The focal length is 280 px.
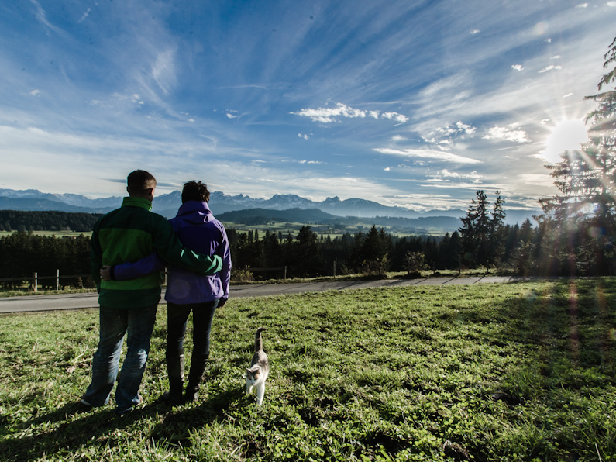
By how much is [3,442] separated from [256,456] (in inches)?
96.1

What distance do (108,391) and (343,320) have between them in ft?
17.9

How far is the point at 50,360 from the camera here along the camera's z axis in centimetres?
489

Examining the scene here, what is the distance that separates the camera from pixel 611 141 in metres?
17.6

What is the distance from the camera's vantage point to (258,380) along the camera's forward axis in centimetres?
337

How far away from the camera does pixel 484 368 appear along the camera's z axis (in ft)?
14.0

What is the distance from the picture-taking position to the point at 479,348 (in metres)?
5.18

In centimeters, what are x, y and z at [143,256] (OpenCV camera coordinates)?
(-173, 28, 296)

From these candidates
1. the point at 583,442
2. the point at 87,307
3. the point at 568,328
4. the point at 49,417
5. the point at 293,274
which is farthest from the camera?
the point at 293,274

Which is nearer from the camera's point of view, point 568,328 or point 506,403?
point 506,403

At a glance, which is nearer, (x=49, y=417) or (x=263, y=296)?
(x=49, y=417)

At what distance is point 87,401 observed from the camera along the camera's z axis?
3188 millimetres

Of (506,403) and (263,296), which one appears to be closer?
(506,403)

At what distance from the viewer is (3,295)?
1689 centimetres

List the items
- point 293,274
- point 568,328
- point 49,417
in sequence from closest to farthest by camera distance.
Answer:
point 49,417, point 568,328, point 293,274

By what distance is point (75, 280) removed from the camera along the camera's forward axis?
44467 mm

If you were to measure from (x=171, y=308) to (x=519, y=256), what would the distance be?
2983 cm

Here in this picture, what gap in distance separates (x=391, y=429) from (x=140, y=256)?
318 centimetres

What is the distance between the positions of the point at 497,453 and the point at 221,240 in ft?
11.4

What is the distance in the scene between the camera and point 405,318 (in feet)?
24.7

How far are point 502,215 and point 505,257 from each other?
15.1 m

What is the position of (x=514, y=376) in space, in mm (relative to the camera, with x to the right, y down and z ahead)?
(2945, 2074, 3922)

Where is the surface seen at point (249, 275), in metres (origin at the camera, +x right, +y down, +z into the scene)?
(-4.22, 3.27, 20.32)
